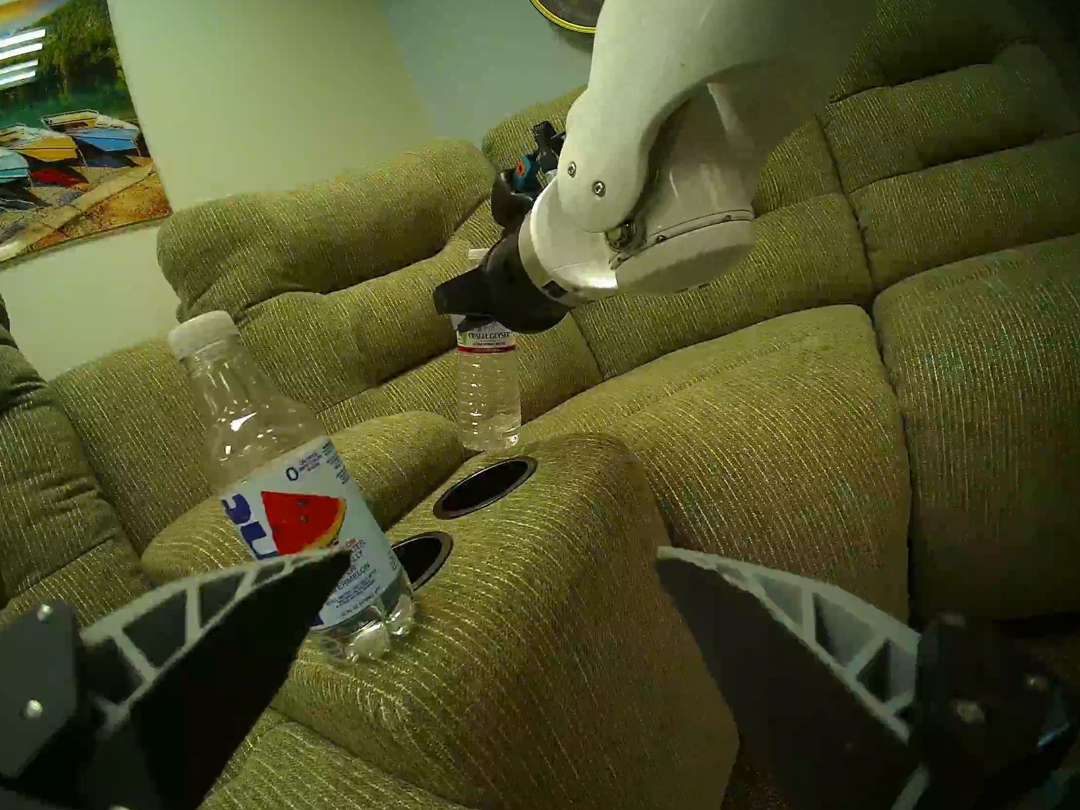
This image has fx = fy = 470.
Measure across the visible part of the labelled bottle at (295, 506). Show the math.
Real size ≈ 21.0 cm
Opposite edges: (189, 320), (380, 656)
Size in pixels = √((380 - 189)² + (656 - 320)²) = 386 px
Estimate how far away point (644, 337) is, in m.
0.97
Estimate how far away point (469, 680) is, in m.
0.25
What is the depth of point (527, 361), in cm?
92.0
